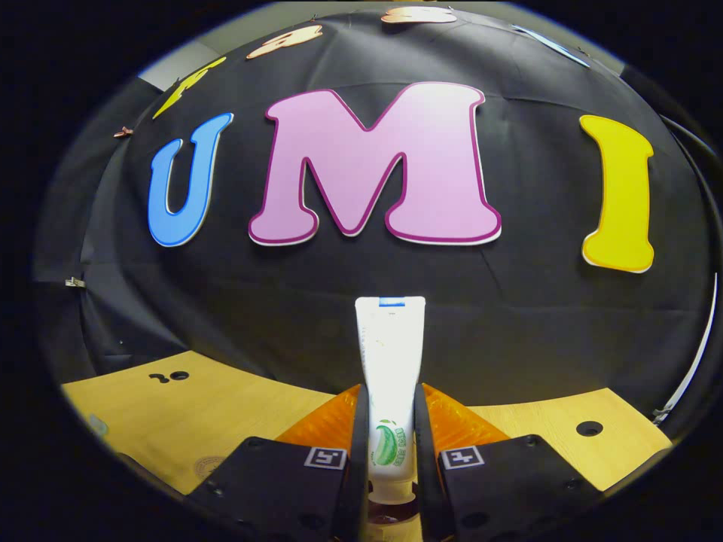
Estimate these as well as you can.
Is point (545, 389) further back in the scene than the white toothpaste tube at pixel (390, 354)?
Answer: Yep.
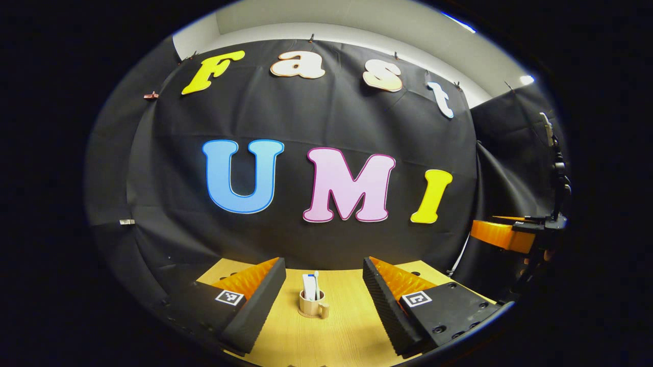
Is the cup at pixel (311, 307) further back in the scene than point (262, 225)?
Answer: Nope.
